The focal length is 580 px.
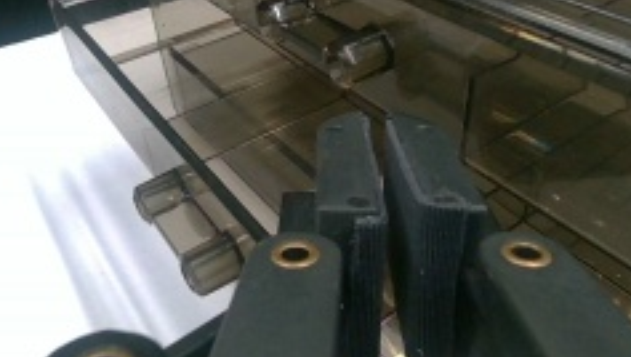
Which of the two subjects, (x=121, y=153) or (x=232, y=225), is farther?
(x=121, y=153)

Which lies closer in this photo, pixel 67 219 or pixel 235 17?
pixel 235 17

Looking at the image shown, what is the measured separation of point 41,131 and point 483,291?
23.6 cm

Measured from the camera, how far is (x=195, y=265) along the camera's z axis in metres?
0.10

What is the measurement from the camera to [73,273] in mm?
192

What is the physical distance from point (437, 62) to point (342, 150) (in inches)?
0.97

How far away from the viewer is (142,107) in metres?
0.13

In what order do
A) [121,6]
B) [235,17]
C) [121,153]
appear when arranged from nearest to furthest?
[235,17]
[121,6]
[121,153]

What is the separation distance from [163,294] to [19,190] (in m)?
0.08

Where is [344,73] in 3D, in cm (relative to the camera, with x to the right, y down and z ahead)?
(0.5, -1.9, 10.5)

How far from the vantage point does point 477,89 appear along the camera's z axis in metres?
0.10

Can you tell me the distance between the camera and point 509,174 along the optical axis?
0.09 meters

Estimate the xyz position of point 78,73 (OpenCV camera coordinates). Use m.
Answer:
(-0.082, -0.036, 0.196)

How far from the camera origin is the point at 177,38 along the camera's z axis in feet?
0.68

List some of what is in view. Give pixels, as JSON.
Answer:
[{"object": "pulled-out bottom drawer", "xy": [187, 107]}]

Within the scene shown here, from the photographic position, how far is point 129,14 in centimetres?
21.2

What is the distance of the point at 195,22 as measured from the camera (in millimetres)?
188

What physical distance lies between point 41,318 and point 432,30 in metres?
0.15
